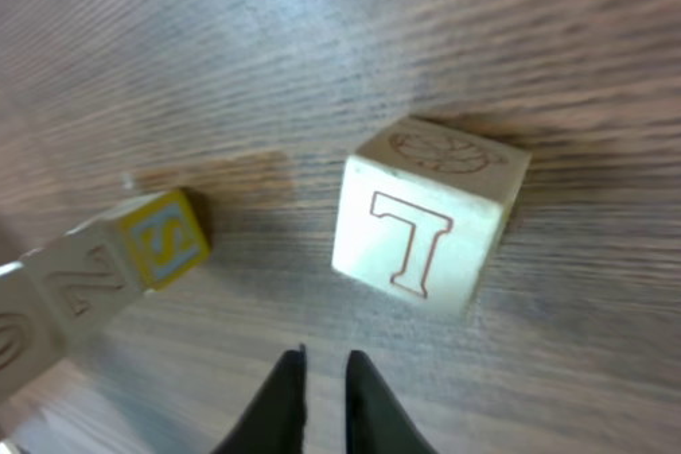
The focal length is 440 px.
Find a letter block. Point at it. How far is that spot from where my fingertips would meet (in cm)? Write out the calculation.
Where the fingertips would meet: pixel (324, 370), depth ~ 9.5 cm
Letter block: pixel (432, 177), depth ~ 8.1 cm
Forward = object depth - fingertip depth = 8.1 - 9.5 = -1.4 cm
Right of the fingertips ~ 2.0 cm
Down from the fingertips ~ -4.1 cm
Total distance = sqrt(forward**2 + right**2 + down**2) = sqrt((-1.4)**2 + 2.0**2 + (-4.1)**2) = 4.8 cm
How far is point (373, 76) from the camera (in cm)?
10.7
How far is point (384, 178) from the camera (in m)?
0.084
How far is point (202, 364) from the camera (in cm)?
22.4
